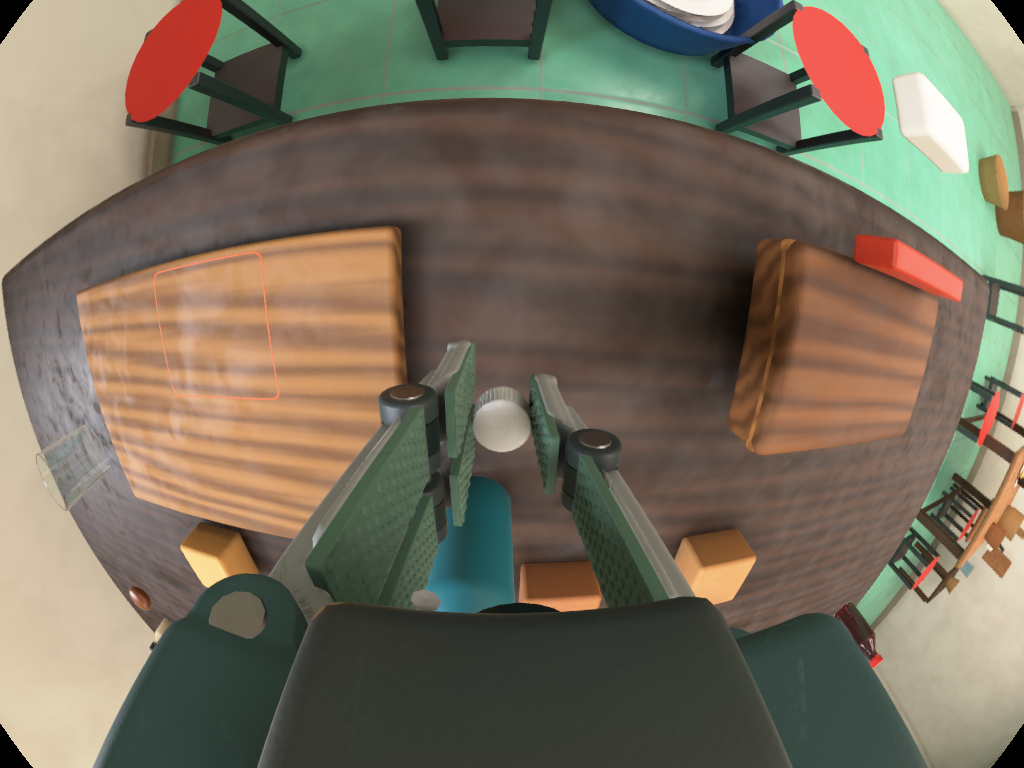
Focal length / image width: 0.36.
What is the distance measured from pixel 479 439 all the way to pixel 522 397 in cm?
3.2

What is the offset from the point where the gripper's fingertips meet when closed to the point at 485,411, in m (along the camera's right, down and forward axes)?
(-0.008, -0.002, 0.005)

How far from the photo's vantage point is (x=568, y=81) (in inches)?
31.48

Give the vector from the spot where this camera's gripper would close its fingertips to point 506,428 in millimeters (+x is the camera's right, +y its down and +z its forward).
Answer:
(2, 7, 9)

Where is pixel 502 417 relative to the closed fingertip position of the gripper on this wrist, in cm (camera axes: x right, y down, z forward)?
(0.0, 0.1, 0.6)

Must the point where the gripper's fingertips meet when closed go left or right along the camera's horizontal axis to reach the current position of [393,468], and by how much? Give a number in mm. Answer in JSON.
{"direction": "left", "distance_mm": 24}

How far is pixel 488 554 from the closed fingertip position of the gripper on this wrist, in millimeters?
94

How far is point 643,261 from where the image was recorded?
229 mm

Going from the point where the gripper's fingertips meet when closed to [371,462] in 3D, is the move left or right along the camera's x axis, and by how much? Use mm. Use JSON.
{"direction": "left", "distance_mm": 28}

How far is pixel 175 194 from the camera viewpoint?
0.19 m

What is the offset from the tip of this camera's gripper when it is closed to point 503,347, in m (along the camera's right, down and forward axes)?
(-0.001, -0.040, 0.073)

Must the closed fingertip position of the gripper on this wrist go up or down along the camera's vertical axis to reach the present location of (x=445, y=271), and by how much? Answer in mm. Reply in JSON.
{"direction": "up", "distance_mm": 87}

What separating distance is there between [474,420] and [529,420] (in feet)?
0.09

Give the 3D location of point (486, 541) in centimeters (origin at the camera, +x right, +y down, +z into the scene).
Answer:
(-1.6, 9.8, 21.7)

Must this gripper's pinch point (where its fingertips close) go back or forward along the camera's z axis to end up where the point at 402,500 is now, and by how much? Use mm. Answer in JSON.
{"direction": "back", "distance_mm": 83}

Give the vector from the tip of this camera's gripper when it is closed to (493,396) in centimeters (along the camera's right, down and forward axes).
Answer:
(-0.5, -0.9, 0.9)

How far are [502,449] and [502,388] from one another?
3.2 centimetres

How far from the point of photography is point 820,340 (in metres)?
0.17

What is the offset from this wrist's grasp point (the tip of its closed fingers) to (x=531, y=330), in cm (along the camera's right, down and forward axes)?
(1.7, -5.1, 6.9)

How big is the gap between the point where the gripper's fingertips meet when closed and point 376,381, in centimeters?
10.2
